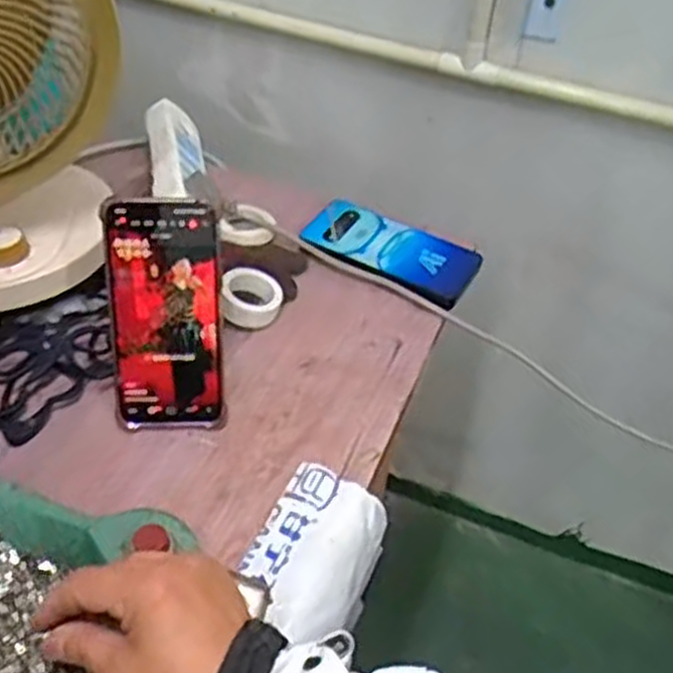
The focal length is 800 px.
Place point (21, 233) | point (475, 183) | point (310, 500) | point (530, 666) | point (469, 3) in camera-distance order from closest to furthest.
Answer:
point (310, 500), point (21, 233), point (469, 3), point (475, 183), point (530, 666)

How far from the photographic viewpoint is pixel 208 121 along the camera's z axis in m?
1.067

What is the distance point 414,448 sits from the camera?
1372 millimetres

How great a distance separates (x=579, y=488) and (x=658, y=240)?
49.2 cm

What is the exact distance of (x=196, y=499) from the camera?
0.555 m

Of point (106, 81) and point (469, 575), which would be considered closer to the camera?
point (106, 81)

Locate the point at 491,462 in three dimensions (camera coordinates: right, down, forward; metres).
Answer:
(0.259, 0.210, 1.333)

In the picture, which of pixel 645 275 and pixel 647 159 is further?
pixel 645 275

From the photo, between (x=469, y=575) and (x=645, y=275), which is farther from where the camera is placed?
(x=469, y=575)

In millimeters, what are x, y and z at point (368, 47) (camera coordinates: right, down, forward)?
(36, -323, 893)

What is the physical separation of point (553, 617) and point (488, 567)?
13.4cm

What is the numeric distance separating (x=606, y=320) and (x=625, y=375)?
0.319 feet

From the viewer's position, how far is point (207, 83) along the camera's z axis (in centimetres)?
102.5

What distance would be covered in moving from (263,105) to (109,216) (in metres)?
0.513

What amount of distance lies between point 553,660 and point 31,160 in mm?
1156

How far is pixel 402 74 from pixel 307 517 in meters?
0.565

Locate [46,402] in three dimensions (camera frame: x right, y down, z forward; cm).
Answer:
(-21.7, 5.0, 60.2)

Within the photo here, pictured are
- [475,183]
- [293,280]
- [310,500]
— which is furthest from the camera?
[475,183]

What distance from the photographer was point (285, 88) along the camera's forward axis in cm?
96.7

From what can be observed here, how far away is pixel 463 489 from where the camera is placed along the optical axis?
1.386 metres

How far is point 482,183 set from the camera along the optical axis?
0.997 m

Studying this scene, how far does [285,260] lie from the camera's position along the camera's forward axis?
733mm

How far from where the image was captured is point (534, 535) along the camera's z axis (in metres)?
1.383
